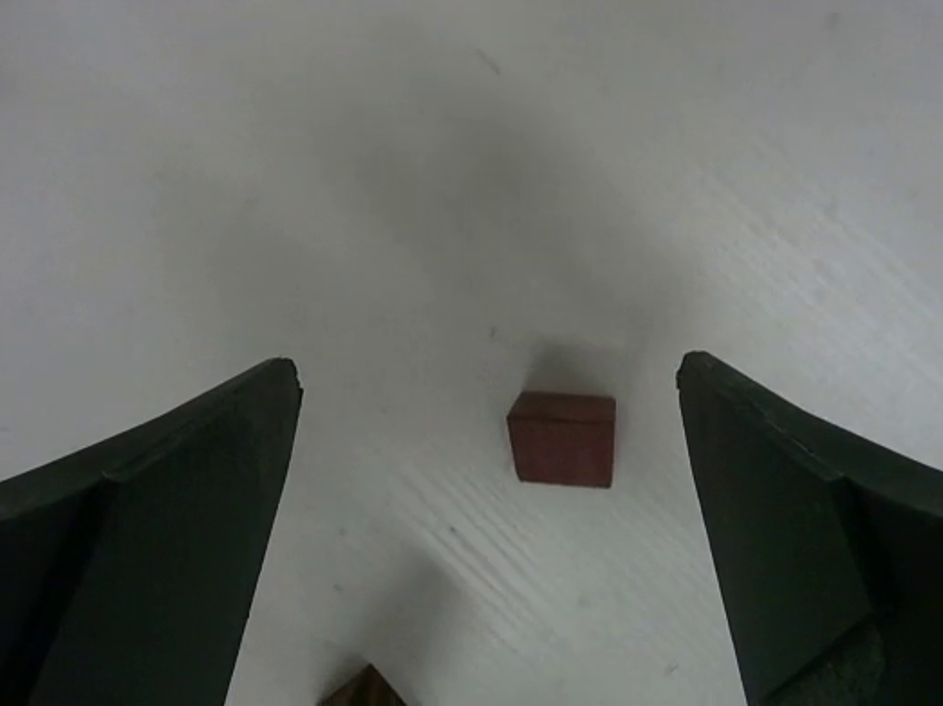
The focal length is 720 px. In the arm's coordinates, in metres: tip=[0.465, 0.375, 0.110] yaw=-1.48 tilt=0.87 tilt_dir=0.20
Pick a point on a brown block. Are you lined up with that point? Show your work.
Brown block: pixel (559, 430)
Spot straight below the gripper: (527, 336)
Error right in the image: about 0.011 m
Error up in the image: about -0.023 m
Image right, in the arm's axes = (cos(yaw), sin(yaw)) = (cos(-1.48), sin(-1.48)) = (0.091, -0.996)
Image up, in the arm's axes = (-sin(yaw), cos(yaw)) = (0.996, 0.091)
Move = error right * image right + error up * image up = 0.011 * (0.091, -0.996) + (-0.023) * (0.996, 0.091) = (-0.022, -0.013) m
Target = tip + move = (0.465, 0.375) + (-0.022, -0.013) = (0.443, 0.362) m
Distance to move = sqrt((-0.022)^2 + (-0.013)^2) = 0.026 m
Lined up (within 0.02 m)? 0.026 >= 0.02, so no
